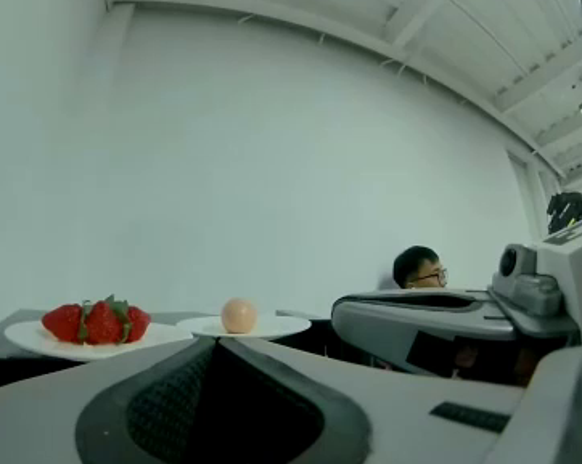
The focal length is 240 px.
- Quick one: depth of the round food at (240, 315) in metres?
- 0.248 m
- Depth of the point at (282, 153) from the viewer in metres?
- 1.129 m
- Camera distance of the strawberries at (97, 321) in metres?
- 0.141 m
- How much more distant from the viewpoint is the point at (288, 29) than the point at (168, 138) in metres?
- 0.517 m
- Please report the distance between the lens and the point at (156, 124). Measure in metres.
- 0.880 m
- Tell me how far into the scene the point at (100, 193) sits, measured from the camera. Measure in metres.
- 0.719 m
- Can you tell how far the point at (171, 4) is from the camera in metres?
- 1.019 m
